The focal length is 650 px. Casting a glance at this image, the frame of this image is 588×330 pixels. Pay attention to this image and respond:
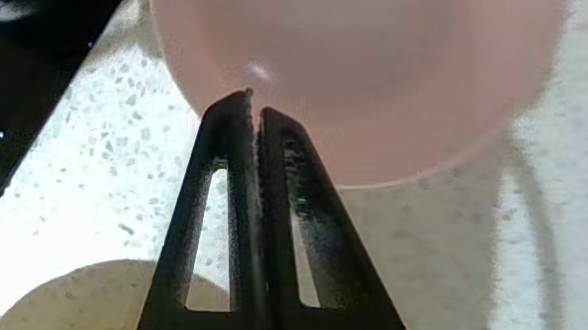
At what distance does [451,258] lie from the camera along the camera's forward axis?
27.2 cm

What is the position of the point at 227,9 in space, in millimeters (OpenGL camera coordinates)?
(-24, 55, -225)

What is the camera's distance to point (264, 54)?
0.232m

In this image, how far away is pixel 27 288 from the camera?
0.227 meters

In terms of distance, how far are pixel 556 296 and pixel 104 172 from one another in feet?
0.617

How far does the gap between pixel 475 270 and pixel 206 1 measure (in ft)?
0.495

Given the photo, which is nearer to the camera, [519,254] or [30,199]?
[30,199]

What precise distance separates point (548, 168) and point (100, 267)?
0.178 m

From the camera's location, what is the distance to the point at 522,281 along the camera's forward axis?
0.917ft

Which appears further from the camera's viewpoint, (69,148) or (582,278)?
(582,278)

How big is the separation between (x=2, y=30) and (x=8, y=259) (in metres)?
0.083

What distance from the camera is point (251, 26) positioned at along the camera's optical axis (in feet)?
0.751

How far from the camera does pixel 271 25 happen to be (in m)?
0.231

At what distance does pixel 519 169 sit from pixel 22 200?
19.1cm

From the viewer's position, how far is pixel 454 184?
268 mm

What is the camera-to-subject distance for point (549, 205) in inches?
10.88

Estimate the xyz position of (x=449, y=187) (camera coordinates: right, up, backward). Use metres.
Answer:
(0.059, -0.008, -0.267)

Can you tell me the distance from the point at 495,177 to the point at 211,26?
0.128 meters

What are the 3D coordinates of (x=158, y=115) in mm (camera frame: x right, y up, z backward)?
(-48, 18, -226)

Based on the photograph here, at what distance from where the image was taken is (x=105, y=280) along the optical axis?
234mm
